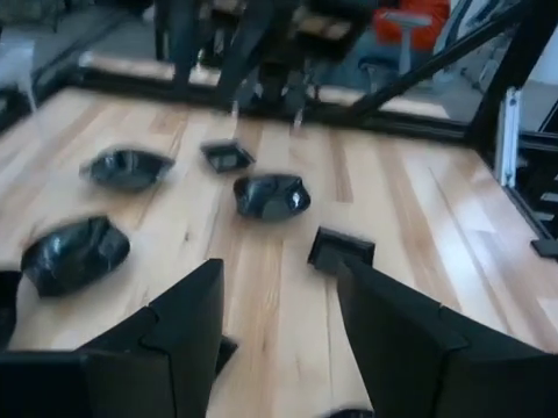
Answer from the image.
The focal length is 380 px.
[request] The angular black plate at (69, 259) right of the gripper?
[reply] No
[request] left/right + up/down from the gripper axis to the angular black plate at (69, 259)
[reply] Left by 169 mm, down by 96 mm
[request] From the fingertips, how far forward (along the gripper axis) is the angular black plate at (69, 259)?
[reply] 199 mm
